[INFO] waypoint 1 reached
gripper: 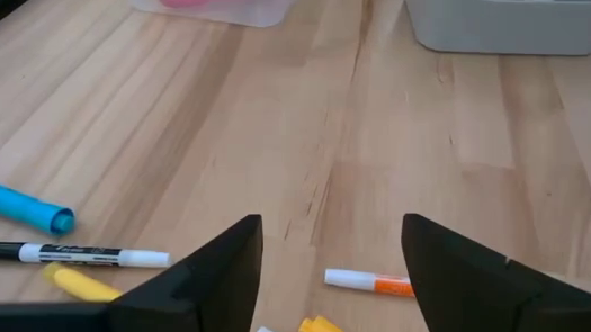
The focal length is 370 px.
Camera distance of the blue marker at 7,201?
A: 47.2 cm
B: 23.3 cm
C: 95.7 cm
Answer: B
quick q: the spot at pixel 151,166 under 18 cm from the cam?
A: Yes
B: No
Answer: B
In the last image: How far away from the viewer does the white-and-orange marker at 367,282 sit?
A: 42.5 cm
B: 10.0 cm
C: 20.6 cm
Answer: C
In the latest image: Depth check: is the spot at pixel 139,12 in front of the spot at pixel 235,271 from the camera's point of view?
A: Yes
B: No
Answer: B
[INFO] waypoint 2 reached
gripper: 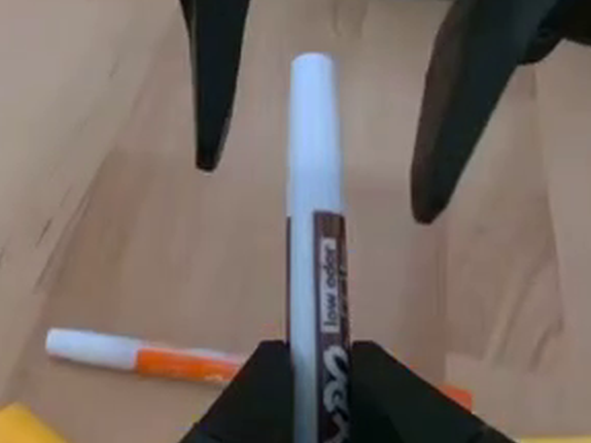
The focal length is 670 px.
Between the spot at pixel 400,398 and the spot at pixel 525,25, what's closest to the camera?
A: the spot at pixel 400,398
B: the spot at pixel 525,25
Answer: A
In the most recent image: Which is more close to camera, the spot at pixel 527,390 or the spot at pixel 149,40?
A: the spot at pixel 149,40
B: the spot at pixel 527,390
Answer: B
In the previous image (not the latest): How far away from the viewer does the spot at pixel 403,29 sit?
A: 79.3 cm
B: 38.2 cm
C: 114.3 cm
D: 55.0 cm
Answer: B
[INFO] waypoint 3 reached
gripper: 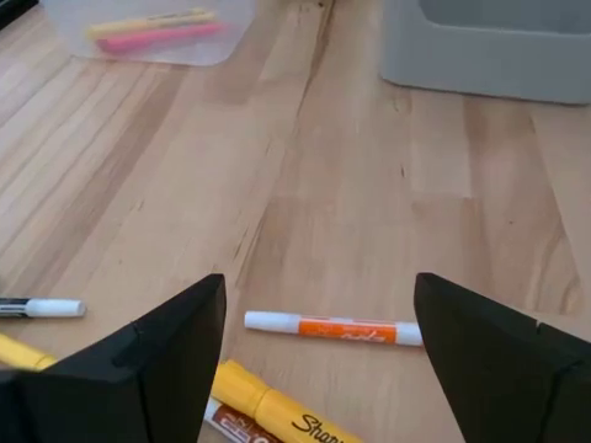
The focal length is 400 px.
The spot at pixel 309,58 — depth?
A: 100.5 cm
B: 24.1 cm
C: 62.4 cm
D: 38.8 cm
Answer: D
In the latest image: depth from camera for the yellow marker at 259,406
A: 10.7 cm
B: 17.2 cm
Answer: B
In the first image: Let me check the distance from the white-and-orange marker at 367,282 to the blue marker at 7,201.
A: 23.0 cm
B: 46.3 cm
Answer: A
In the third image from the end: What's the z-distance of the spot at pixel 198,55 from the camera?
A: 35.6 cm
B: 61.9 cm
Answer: A
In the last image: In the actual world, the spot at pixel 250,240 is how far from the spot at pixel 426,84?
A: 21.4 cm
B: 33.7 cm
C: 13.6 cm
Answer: A
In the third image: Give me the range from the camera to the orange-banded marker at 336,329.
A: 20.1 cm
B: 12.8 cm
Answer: A
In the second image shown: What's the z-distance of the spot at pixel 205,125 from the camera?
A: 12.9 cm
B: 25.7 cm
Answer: A
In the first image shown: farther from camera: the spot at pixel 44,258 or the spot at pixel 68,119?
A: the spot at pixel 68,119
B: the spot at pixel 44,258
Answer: A
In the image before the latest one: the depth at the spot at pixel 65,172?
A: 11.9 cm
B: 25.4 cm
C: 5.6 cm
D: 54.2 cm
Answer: B
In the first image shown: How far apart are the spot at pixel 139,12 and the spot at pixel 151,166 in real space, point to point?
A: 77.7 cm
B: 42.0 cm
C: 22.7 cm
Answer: C
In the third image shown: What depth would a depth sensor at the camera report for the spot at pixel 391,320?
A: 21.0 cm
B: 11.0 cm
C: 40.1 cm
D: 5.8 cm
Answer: A
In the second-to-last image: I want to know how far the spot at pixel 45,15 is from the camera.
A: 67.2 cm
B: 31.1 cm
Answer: B
